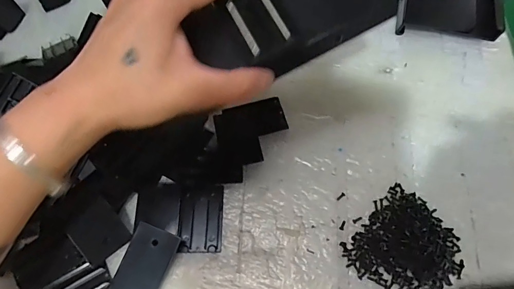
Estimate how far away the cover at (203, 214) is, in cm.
30.6
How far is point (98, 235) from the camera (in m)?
0.291
